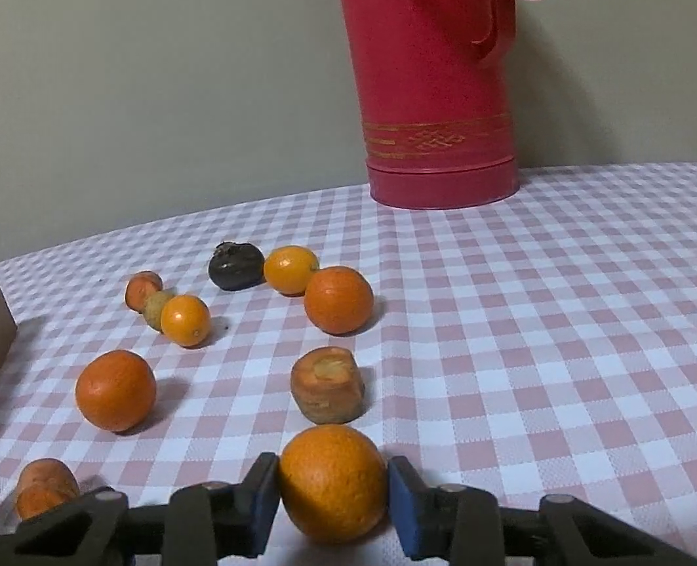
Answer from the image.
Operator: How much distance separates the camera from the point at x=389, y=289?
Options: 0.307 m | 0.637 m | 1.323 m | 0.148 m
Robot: 0.307 m
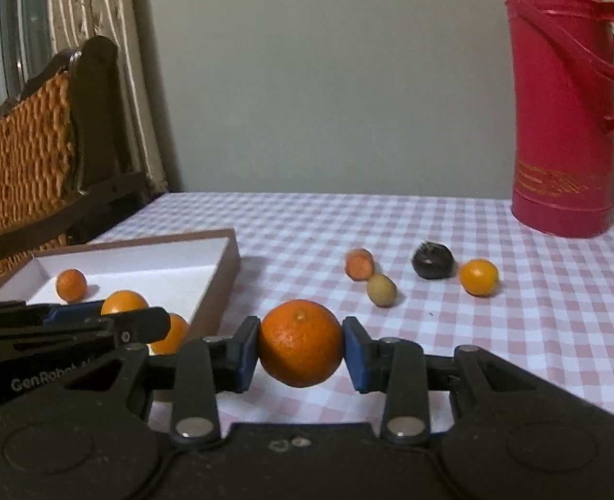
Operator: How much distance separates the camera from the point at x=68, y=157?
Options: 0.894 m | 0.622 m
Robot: 0.622 m
